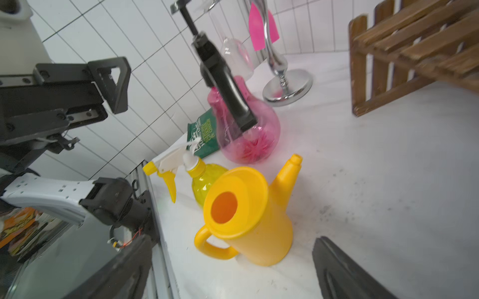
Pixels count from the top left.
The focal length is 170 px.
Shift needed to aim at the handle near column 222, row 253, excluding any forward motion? 1.8 cm to the left, 16.2 cm down
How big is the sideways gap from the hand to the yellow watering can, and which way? 1.5 cm to the right
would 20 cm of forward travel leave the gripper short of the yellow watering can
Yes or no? no
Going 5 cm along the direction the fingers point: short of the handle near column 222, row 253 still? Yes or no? yes
